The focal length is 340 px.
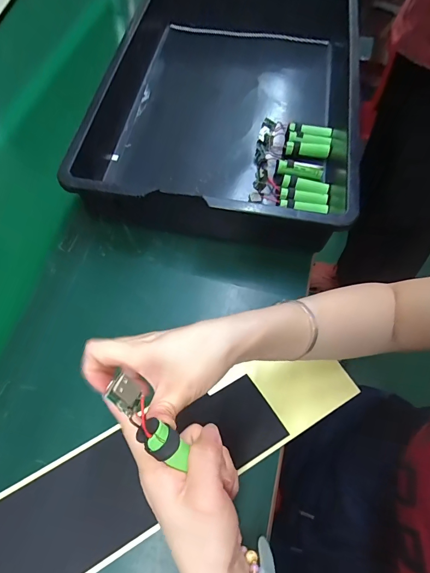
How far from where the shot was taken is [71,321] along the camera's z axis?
1.370 ft

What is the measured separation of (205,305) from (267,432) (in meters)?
0.175

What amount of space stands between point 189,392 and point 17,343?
10.70 inches

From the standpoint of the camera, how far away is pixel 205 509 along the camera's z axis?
0.177 metres

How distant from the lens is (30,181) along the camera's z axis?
1214 mm

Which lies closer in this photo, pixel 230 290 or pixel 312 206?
pixel 230 290

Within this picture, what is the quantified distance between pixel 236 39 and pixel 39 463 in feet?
2.730

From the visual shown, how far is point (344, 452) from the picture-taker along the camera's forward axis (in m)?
0.417

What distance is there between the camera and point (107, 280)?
0.453 m

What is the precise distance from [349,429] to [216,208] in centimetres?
33.5

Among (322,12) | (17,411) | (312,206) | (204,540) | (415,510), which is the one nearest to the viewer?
(204,540)

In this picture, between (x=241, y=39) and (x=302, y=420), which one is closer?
(x=302, y=420)

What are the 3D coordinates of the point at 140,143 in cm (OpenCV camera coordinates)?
(-12.0, -21.3, 57.8)

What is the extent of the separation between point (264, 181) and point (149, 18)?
47.4 centimetres

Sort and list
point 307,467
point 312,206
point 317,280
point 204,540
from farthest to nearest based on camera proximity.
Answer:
point 317,280 → point 312,206 → point 307,467 → point 204,540

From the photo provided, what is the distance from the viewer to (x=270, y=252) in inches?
18.81

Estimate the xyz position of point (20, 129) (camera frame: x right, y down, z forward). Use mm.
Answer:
(-641, -493, 1192)

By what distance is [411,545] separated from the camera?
0.219m

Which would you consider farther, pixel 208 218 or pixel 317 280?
pixel 317 280

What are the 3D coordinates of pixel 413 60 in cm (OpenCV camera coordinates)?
(28.1, -31.2, 57.7)

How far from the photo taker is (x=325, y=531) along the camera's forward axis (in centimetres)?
34.0

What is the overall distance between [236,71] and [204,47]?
0.096 metres

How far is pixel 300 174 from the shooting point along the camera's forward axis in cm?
54.0
